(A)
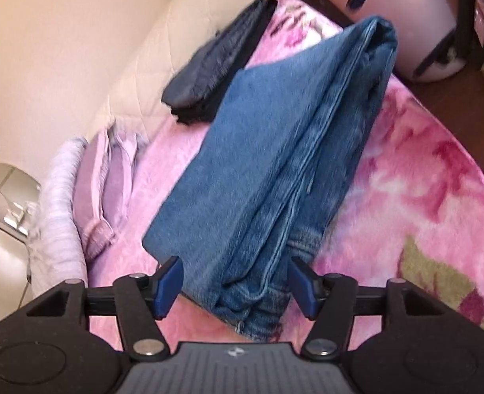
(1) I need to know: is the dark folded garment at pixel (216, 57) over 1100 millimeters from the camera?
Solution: No.
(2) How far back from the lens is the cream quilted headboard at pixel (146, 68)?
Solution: Estimated at 904 millimeters.
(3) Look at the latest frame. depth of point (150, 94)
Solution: 955 millimeters, roughly.
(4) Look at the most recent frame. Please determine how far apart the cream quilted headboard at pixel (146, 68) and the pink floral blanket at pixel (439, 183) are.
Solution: approx 976 millimeters
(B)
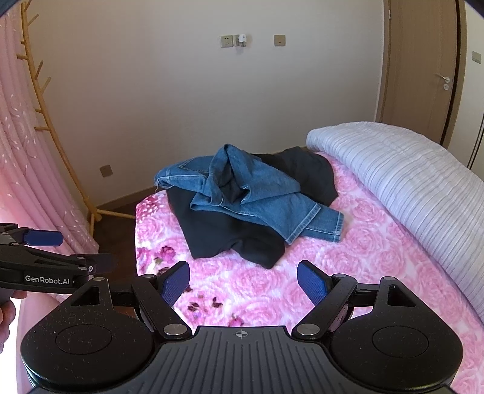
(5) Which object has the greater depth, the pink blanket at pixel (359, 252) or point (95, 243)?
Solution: Point (95, 243) is further away.
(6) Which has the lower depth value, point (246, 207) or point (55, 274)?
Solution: Point (55, 274) is closer to the camera.
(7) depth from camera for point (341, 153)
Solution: Somewhere near 815 millimeters.
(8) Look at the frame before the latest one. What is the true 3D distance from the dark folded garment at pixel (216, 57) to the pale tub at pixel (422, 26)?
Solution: 596 millimeters or so.
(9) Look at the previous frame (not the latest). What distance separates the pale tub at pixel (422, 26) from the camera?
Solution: I'd estimate 610 millimeters.
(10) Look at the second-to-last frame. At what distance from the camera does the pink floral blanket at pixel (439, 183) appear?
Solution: The pink floral blanket at pixel (439, 183) sits about 150 millimeters away.
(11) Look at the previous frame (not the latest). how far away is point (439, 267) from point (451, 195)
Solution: Around 44 millimeters, point to point.
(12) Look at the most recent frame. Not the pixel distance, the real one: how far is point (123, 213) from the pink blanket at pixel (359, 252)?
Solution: Just about 1657 millimeters.
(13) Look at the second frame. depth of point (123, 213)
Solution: Maybe 1625 millimeters.
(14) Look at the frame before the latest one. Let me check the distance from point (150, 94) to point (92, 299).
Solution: Roughly 990 millimeters in a straight line.
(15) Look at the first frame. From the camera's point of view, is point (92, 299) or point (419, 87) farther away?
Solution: That would be point (419, 87).
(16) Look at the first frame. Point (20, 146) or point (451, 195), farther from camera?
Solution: Point (20, 146), it's more distant.
